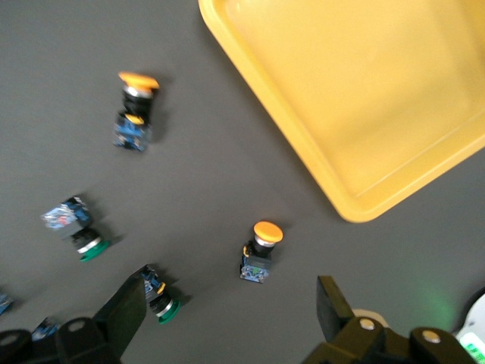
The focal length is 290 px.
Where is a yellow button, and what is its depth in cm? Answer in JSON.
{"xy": [267, 230], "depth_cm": 37.8}
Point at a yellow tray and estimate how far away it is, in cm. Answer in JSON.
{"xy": [371, 85], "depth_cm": 34.5}
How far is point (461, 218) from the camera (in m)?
0.418
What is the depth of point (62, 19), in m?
0.302
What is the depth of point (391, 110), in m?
0.356
